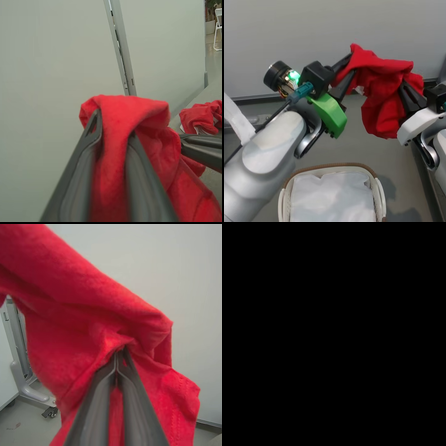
the depth at the striped red garment seen at <206, 115>? No need to be exact. 42 centimetres
What depth would a depth sensor at the camera report for the spot at pixel <88, 33>? No need to be exact. 58 centimetres
Range to the spot at pixel <51, 183>? No need to be exact. 58 centimetres
what is distance of the spot at pixel <143, 61> to the camera
No need to be exact. 82 centimetres
which one closer to camera, the spot at pixel <1, 152> or the spot at pixel <79, 31>? the spot at pixel <1, 152>
